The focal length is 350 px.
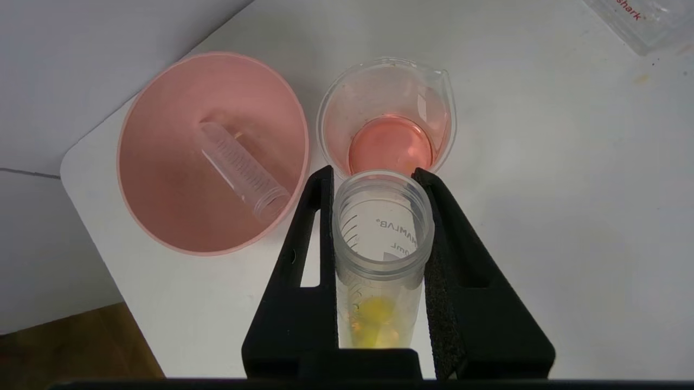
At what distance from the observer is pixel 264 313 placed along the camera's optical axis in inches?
2.88

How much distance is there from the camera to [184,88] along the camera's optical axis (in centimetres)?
28.3

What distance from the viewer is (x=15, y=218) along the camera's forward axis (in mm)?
387

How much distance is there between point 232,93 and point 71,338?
4.647 feet

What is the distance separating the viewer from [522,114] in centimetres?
29.3

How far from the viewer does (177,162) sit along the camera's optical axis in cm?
30.6

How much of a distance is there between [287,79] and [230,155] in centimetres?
9.6

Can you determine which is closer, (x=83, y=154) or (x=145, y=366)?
(x=83, y=154)

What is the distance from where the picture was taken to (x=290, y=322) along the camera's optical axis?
7.1cm

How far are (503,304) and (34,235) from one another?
0.558 metres

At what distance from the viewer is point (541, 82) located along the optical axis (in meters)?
0.292

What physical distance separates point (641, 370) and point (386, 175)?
0.960 ft

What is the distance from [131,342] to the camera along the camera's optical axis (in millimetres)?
1188

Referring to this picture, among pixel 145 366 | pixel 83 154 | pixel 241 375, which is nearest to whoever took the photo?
pixel 241 375

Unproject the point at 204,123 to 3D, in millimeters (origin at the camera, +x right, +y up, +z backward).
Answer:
(-122, 60, -305)

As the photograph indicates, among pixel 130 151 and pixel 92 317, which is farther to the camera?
pixel 92 317

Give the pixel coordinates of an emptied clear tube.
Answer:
[243, 170]

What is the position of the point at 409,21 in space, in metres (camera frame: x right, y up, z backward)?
(0.060, 0.155, -0.315)
